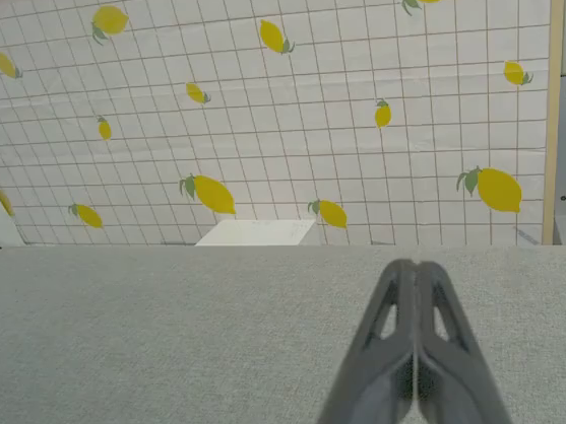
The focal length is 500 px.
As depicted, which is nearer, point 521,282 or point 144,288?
point 521,282

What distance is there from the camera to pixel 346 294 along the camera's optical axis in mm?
383

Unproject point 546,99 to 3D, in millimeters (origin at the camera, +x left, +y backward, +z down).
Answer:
(-433, -766, -189)

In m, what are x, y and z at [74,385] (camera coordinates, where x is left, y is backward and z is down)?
(0.132, -0.355, 0.114)

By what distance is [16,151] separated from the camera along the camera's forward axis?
1.283 meters

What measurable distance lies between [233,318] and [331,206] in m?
0.660

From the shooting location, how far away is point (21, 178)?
132.0 centimetres

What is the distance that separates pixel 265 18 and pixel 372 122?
256 mm

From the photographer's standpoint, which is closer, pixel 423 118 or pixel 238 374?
pixel 238 374

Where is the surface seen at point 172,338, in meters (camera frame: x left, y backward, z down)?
(0.077, -0.381, 0.091)

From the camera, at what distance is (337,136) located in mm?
951

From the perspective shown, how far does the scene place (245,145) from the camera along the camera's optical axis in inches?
40.94

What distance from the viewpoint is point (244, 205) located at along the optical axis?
3.646ft

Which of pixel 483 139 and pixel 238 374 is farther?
pixel 483 139

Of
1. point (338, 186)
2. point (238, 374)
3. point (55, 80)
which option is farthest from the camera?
point (55, 80)

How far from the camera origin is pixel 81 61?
1094 mm

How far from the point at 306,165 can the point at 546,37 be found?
19.45 inches

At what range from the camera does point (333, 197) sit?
1.014 m

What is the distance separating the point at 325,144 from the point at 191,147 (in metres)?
0.290

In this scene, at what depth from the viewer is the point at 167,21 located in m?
0.983

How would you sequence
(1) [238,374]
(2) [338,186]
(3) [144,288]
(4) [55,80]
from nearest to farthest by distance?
(1) [238,374]
(3) [144,288]
(2) [338,186]
(4) [55,80]

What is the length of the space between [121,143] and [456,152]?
70.5 cm

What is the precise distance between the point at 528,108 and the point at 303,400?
2.283ft
